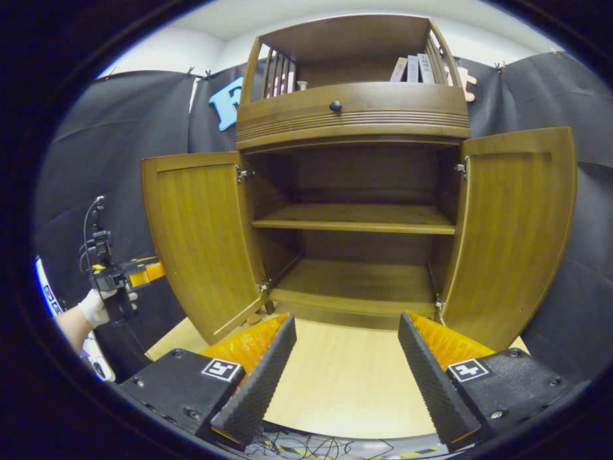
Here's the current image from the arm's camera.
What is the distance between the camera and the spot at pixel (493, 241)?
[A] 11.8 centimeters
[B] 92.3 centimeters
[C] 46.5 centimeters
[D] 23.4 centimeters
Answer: D
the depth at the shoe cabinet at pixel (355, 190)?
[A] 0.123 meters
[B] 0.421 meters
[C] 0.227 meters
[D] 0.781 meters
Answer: D
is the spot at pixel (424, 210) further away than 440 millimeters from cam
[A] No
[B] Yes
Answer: B
